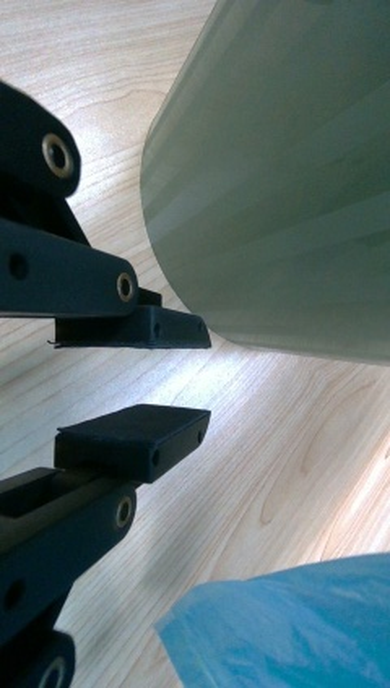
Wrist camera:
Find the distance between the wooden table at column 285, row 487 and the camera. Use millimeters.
approximately 217 mm
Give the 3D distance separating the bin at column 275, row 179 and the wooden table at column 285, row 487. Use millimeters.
approximately 182 mm
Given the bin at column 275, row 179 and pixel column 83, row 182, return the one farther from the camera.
pixel column 83, row 182
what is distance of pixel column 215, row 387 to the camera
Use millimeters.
approximately 192 mm
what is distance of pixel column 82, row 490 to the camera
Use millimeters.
approximately 65 mm
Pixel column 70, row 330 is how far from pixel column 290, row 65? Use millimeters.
approximately 81 mm
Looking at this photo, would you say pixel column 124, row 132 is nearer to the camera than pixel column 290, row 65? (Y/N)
N
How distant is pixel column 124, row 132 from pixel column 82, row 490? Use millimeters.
approximately 165 mm
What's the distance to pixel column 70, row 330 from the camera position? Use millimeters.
approximately 80 mm
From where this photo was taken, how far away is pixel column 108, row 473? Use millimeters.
approximately 77 mm
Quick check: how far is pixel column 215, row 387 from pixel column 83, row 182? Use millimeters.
approximately 119 mm
